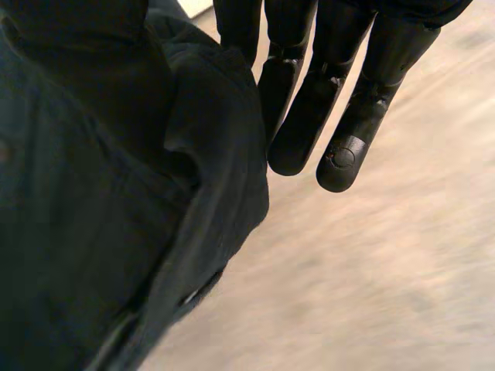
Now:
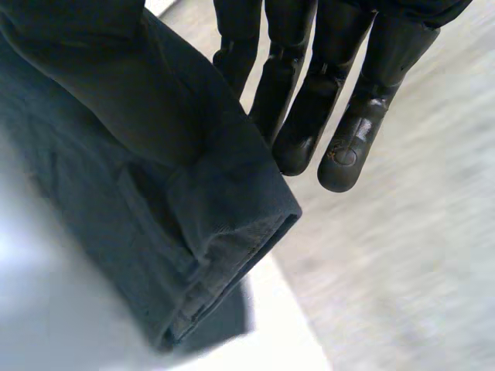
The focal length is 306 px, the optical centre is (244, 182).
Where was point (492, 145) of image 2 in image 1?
[317, 282]
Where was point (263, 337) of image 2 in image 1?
out of view
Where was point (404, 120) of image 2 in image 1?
[244, 254]
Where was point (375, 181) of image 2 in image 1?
[217, 320]
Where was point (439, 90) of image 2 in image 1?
[273, 226]
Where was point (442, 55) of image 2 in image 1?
[275, 192]
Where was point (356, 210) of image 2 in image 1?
[198, 354]
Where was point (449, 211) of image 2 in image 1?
[284, 353]
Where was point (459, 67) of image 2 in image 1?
[289, 205]
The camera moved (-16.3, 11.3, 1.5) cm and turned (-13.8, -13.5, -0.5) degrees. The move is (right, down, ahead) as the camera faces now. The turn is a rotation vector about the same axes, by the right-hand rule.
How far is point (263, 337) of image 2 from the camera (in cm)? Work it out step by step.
In image 1: out of view, so can't triangulate
Depth ≈ 44.1 cm
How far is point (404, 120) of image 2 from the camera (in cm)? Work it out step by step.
In image 1: (244, 254)
Lens distortion: small
Without the rotation = (244, 254) rotated by (13.8, 13.5, 0.5) degrees = (316, 180)
Shift in x = 316 - 404 = -88 px
Pixels from centre = 316 - 244 = 72 px
Depth = (focal length × move right - pixels from centre × move ahead) / shift = (306 × (-16.3) - 72 × 1.5) / (-88) = (-4987.8 - 108) / (-88) = -5095.8 / (-88) = 57.9 cm
